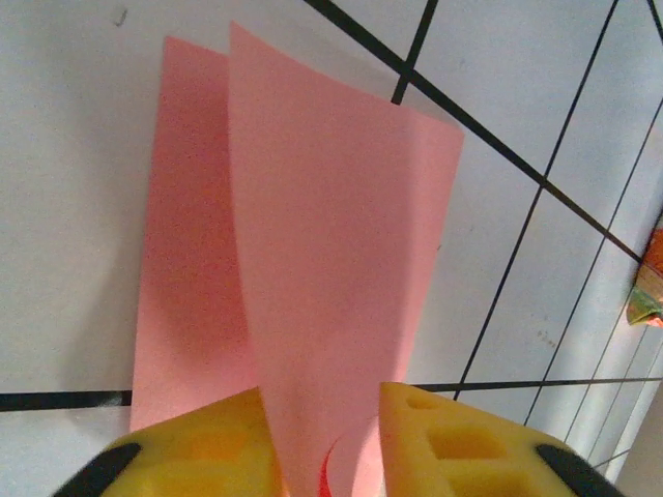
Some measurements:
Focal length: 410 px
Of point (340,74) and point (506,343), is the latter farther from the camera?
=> Yes.
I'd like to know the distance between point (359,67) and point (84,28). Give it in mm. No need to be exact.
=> 62
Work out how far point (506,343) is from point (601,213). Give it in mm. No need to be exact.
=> 98
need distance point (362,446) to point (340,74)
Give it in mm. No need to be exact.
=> 123
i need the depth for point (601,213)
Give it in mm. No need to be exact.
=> 232
